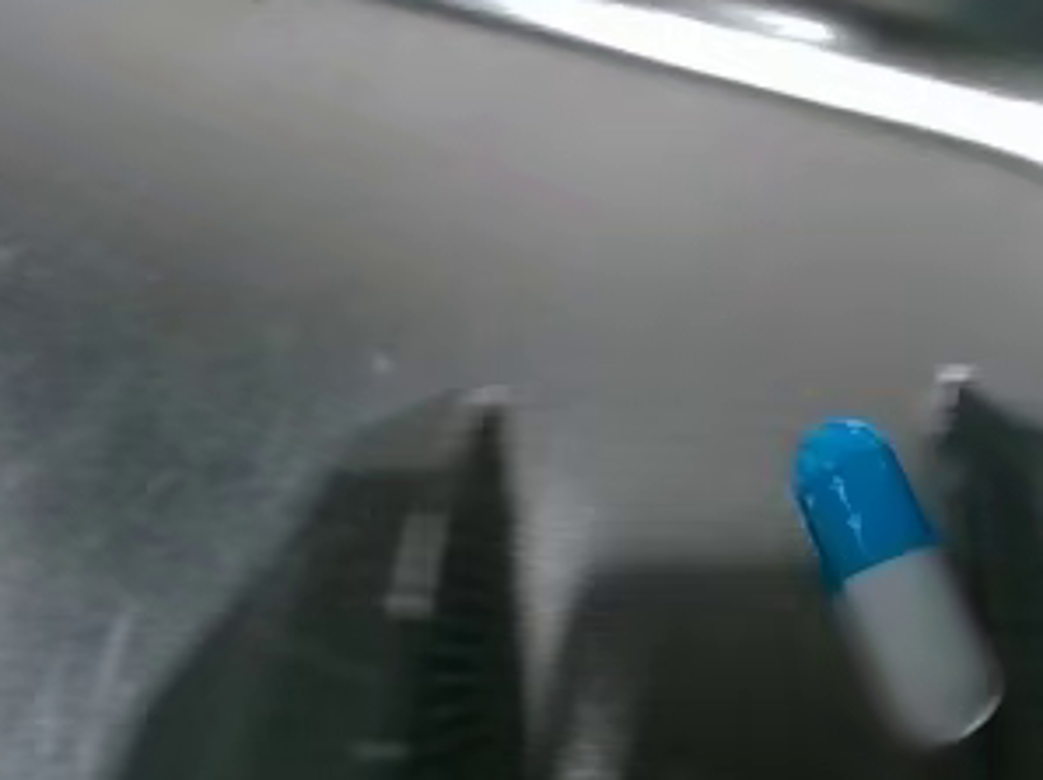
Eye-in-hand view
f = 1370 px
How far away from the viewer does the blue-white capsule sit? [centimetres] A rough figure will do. That's 9 cm.
